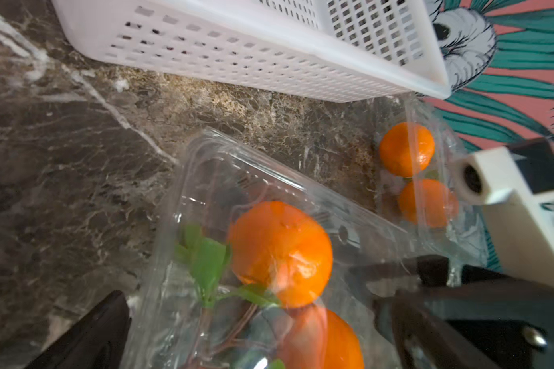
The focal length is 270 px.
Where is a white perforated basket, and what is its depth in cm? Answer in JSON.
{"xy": [323, 5], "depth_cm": 34.3}
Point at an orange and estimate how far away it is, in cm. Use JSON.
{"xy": [398, 154], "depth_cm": 32.0}
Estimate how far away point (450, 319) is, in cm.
13.2
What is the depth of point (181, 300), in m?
0.16
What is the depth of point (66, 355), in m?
0.07
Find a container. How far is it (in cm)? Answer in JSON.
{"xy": [228, 178], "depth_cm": 19.8}
